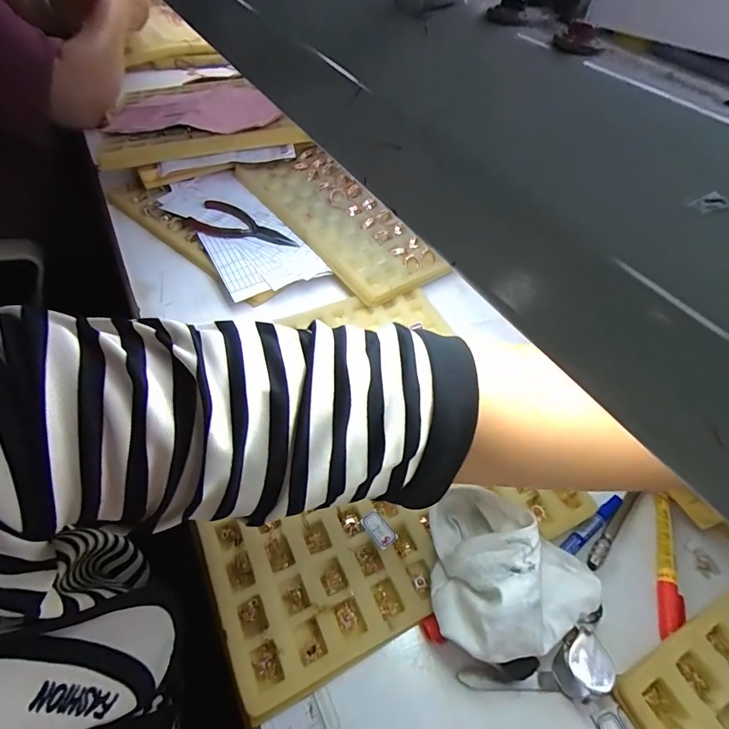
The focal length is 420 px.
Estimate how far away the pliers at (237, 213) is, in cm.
44.6
